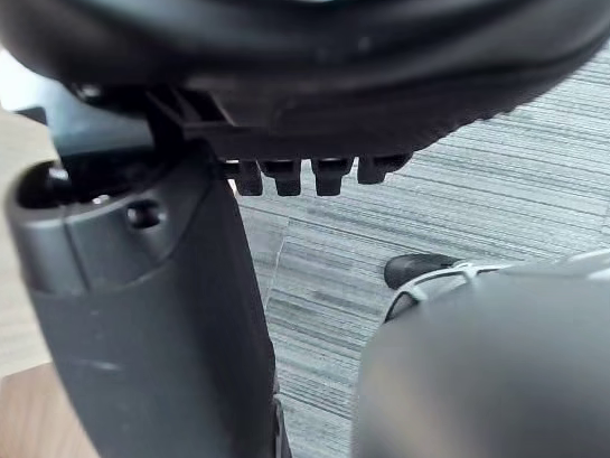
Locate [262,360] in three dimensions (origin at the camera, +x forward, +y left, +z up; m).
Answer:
(0.072, 0.009, -0.028)

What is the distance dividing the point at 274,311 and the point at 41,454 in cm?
50.1

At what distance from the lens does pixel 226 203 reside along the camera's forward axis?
63 mm

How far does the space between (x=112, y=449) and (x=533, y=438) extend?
10.9 cm

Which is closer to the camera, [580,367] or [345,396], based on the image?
[580,367]

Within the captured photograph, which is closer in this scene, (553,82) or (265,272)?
(553,82)

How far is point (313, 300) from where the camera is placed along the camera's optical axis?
60.6 cm

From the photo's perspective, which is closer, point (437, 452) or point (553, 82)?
point (553, 82)

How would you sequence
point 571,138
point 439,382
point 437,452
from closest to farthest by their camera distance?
point 437,452, point 439,382, point 571,138

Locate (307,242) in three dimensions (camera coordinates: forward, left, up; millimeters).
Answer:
(616, -4, -24)

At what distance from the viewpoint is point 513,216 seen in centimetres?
55.4

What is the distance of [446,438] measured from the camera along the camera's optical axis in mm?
109

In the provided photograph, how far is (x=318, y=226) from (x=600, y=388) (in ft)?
1.69

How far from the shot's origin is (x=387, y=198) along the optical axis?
0.59 meters

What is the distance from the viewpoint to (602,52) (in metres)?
0.55

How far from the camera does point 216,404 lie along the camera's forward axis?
0.193 feet

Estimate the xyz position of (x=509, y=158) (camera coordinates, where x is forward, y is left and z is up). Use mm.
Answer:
(561, -329, 113)

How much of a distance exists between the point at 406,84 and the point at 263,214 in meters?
0.59

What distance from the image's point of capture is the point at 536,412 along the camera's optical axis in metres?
0.10

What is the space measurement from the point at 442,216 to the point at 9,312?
1.860ft

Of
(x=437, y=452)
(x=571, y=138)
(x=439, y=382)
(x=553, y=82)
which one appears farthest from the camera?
(x=571, y=138)

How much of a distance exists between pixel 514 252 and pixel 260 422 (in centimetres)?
59.0

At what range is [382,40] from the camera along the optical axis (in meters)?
0.04
